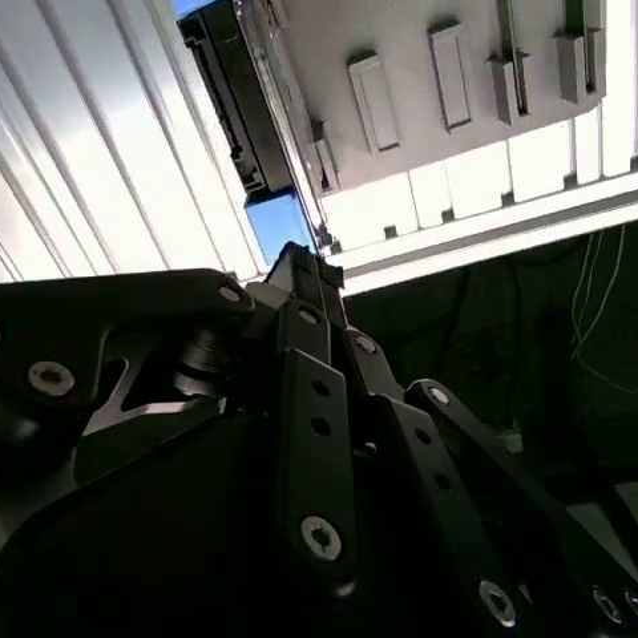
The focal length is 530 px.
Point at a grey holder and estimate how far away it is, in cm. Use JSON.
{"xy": [441, 80], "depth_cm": 30.0}
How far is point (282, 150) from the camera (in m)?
0.19
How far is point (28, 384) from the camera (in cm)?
7.0
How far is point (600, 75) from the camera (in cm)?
28.0
